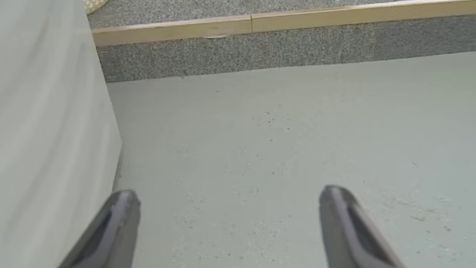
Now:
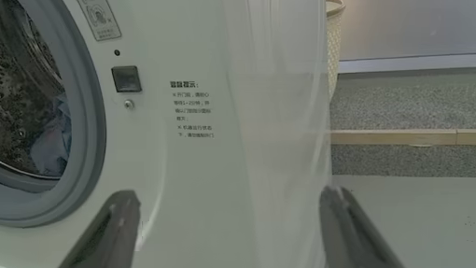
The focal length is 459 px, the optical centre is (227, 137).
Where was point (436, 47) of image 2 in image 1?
out of view
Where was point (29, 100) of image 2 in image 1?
out of view
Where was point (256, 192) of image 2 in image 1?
out of view
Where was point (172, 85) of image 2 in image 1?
out of view
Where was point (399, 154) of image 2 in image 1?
[194, 49]
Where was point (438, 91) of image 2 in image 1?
out of view
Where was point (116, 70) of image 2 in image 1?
out of view
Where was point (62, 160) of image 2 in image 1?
out of view
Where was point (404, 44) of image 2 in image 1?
out of view
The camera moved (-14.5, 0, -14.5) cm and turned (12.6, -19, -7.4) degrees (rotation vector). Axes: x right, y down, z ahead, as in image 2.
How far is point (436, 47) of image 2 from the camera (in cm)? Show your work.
Match in image 1: out of view, so can't triangulate
Depth ~ 124.4 cm
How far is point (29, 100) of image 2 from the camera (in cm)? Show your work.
Match in image 1: out of view, so can't triangulate
Depth ~ 64.6 cm
